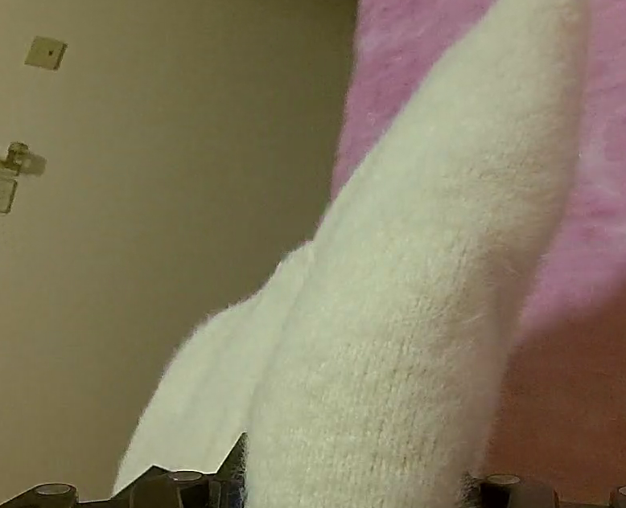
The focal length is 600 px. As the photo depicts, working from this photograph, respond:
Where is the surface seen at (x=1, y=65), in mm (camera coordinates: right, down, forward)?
(-721, -449, 1215)

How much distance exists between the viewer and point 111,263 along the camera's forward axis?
126.5 cm

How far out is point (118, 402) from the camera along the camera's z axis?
1251mm

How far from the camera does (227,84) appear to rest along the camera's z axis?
1387 millimetres

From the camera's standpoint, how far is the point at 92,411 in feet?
4.02

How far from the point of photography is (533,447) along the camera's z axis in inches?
12.67

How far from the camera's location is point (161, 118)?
132.6cm

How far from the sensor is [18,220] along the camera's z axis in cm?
119.9

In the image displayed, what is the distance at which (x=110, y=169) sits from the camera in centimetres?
127.9

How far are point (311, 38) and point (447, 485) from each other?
1519 mm

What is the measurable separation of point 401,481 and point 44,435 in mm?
1288

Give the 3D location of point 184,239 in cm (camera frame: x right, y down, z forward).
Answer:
(-28.7, -3.6, 133.1)

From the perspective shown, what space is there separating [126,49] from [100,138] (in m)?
0.23

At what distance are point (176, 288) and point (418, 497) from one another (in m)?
1.27

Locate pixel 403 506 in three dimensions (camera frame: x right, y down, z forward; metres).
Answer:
(0.015, 0.041, 0.092)

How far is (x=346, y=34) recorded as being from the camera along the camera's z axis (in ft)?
5.04
